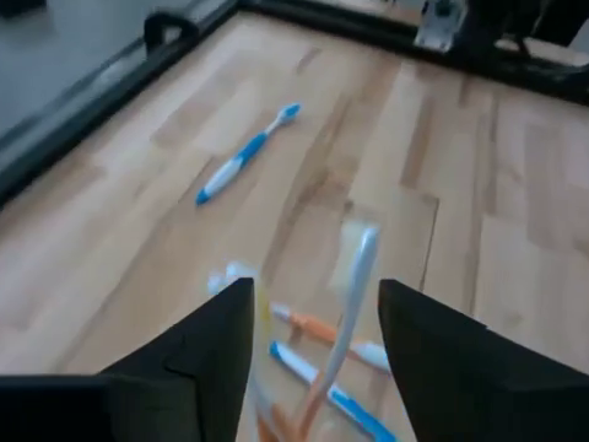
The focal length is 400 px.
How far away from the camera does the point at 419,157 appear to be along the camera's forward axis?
1.467 ft

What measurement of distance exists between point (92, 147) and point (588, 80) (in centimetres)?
62.7

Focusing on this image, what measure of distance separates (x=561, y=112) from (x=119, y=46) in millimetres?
2196

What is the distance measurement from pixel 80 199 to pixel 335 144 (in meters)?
0.266

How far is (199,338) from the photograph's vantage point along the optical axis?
0.230 feet

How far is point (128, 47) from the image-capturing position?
2115 mm

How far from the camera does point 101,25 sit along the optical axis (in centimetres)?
222.5

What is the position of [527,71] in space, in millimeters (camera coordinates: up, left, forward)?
(208, -324, 563)

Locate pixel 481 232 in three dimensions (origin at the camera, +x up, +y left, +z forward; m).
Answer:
(-0.011, -0.179, 0.386)

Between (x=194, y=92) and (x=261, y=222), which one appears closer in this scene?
(x=261, y=222)

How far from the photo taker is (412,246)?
0.364 meters

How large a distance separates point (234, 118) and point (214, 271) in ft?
0.680

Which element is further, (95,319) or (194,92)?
(194,92)

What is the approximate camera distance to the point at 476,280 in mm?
348

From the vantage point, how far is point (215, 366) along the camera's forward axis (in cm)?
6.7

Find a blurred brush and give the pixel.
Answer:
(349,301)

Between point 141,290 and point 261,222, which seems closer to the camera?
point 141,290

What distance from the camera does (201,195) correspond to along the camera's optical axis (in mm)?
367
